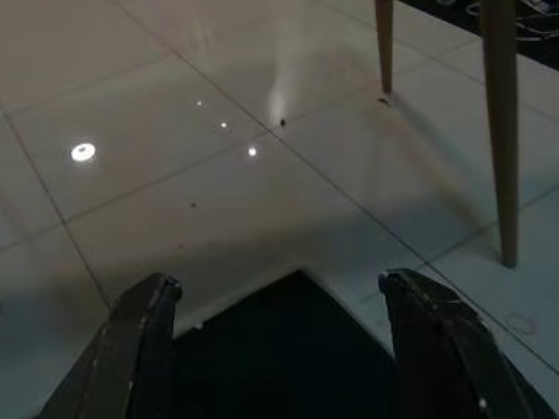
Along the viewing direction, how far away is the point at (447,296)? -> 104 millimeters
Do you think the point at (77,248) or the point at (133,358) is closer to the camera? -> the point at (133,358)
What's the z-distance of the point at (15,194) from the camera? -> 1360 millimeters
